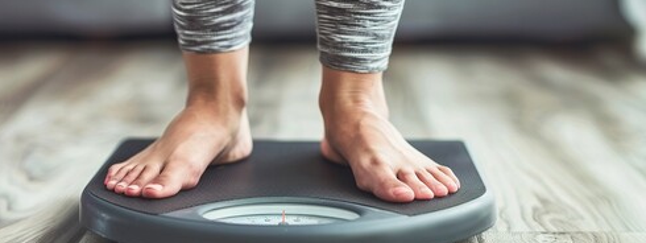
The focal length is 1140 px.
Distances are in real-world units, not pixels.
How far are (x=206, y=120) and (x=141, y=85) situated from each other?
0.82 metres

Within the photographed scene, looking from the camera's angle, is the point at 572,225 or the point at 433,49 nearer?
the point at 572,225

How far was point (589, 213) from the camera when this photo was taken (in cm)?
133

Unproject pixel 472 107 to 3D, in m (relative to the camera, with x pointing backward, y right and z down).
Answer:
(-1.90, 0.25, -0.02)

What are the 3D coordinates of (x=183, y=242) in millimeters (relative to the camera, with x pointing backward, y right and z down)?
(-1049, -128, 111)

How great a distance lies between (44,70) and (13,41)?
308 mm

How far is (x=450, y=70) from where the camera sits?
219 centimetres

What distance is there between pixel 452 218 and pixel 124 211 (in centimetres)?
31

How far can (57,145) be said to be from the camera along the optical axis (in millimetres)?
1645

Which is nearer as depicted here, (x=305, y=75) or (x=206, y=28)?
(x=206, y=28)

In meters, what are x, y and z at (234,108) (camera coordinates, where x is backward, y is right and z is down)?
(-1.30, -0.10, -0.01)

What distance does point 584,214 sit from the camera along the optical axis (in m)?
1.33

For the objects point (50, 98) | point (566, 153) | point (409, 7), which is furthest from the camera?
point (409, 7)

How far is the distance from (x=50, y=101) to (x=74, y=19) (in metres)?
0.46

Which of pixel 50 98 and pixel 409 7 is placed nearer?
pixel 50 98

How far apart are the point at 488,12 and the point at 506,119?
0.56 m

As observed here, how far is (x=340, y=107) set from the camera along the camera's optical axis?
1256mm

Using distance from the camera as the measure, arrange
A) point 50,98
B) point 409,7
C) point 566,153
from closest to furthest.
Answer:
point 566,153 < point 50,98 < point 409,7

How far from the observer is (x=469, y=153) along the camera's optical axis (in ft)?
4.33

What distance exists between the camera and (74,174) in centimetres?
149

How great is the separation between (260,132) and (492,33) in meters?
0.81

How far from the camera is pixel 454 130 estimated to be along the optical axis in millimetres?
1760

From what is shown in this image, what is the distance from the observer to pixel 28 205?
135 centimetres
